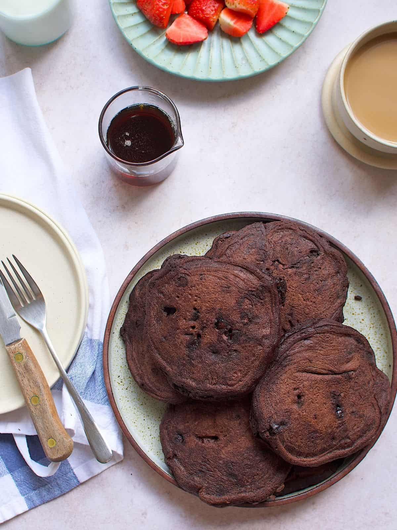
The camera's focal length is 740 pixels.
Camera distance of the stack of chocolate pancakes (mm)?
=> 551
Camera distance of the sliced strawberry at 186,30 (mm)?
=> 635
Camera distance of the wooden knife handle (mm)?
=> 603
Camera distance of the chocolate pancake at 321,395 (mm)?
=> 563
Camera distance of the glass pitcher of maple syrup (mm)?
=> 632
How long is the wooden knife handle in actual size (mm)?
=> 104
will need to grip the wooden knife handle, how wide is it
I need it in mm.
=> 21
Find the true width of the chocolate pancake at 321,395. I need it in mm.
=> 113
